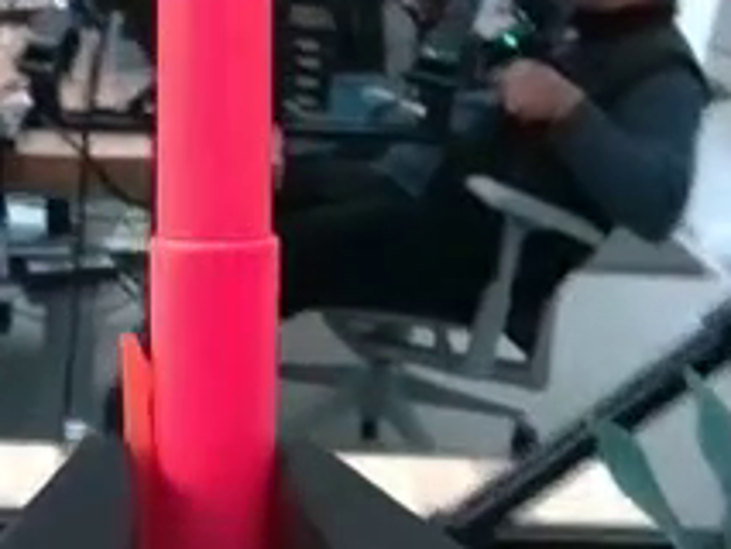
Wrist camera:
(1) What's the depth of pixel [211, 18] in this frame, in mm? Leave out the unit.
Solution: 98
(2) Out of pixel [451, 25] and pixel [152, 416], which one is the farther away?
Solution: pixel [451, 25]
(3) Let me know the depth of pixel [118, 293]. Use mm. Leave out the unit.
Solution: 2983
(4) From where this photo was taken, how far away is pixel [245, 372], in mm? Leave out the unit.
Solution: 99
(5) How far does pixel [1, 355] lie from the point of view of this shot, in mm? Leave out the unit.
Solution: 2583
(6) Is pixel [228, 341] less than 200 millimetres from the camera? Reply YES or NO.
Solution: YES
